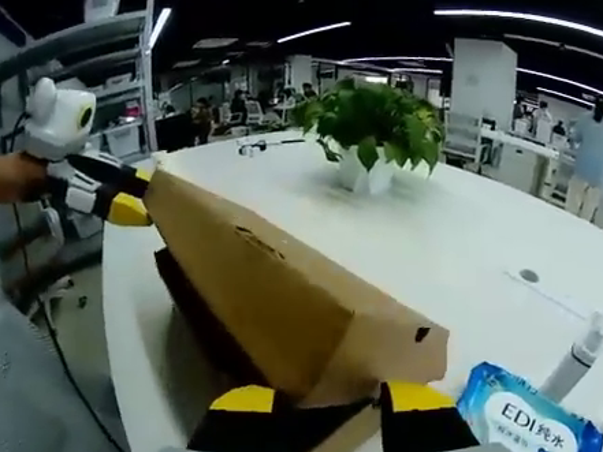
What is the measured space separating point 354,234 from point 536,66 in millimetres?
6580

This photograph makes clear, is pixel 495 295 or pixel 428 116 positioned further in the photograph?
pixel 428 116

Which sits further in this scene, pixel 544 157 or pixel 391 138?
pixel 544 157

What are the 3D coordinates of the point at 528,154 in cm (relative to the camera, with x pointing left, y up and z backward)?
(-224.5, 80.2, -218.6)

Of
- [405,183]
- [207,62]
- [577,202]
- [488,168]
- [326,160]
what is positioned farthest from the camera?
[207,62]

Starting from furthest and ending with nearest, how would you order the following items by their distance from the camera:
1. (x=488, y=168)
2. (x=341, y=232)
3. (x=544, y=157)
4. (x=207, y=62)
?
(x=207, y=62)
(x=488, y=168)
(x=544, y=157)
(x=341, y=232)

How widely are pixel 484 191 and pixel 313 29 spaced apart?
574.9 cm

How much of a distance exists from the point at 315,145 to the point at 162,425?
4.159ft

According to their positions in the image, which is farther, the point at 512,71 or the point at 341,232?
the point at 512,71

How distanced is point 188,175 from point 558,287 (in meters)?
1.108

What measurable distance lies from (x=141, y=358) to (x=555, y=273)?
0.674 metres

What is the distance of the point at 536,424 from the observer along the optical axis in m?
0.135

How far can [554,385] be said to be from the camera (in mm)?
161

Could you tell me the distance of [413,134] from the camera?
1.879 feet

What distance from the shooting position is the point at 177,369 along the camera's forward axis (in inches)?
10.57

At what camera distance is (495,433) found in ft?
0.462

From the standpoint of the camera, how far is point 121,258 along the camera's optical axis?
19.05 inches

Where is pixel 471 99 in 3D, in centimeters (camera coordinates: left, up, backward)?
(-311.7, 254.0, -442.4)

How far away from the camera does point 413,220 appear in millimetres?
576

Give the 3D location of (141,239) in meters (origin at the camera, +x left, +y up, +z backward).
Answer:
(0.345, -0.021, -0.551)

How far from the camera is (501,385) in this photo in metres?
0.186

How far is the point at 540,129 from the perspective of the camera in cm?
348.5

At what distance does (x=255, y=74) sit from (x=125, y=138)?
16.636ft
